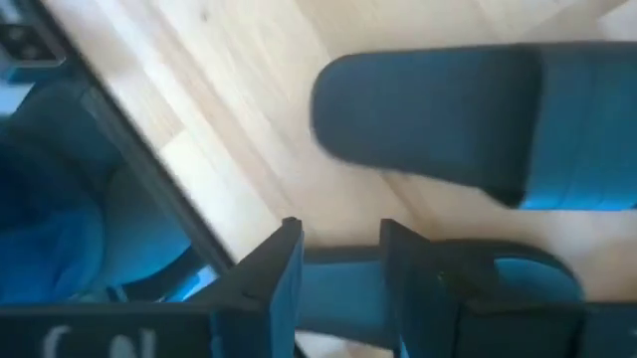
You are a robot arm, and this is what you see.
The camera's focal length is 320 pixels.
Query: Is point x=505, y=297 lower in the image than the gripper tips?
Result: yes
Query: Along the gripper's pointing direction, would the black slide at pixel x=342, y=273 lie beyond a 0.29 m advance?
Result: no
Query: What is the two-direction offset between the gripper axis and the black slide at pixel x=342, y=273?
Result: right by 0.008 m, down by 0.107 m
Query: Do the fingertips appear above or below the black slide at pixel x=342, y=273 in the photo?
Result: above
